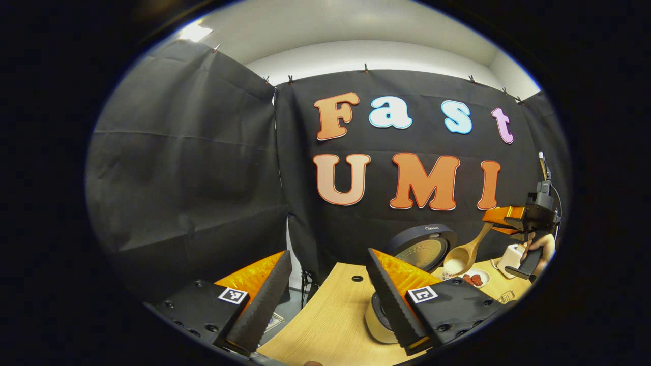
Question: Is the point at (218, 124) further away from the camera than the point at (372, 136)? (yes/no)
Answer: no

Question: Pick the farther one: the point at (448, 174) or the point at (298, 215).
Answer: the point at (298, 215)

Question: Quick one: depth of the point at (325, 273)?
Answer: 40 inches

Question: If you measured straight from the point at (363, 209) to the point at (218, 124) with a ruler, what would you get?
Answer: 33 inches

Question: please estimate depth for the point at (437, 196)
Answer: 26 inches

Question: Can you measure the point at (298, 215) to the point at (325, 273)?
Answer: 22 inches

